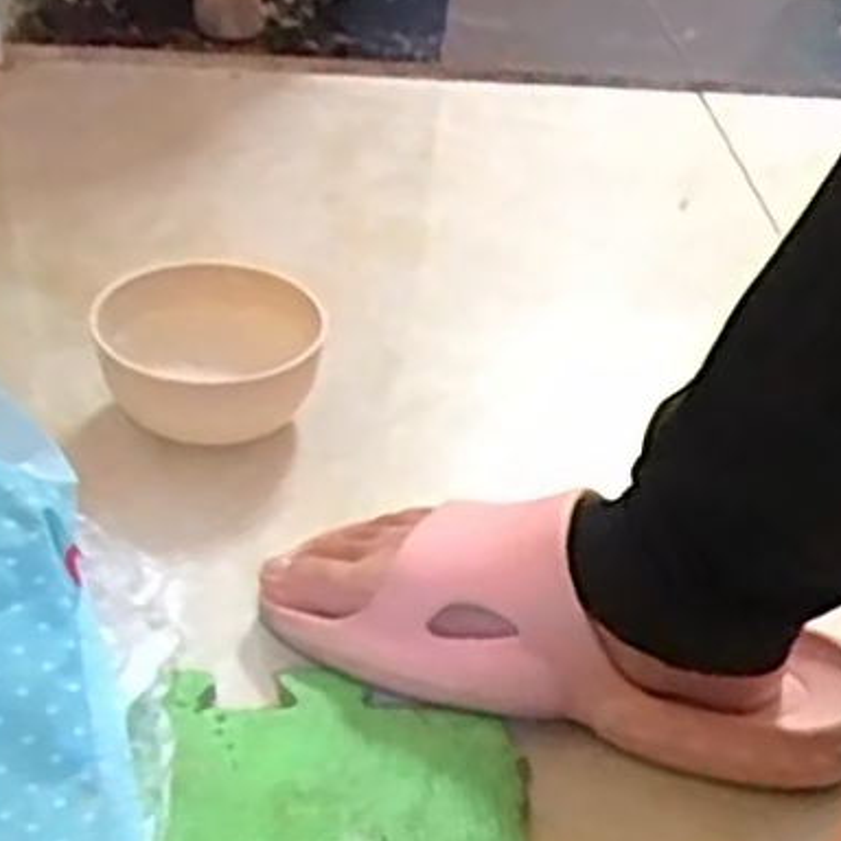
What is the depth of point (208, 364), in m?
0.674
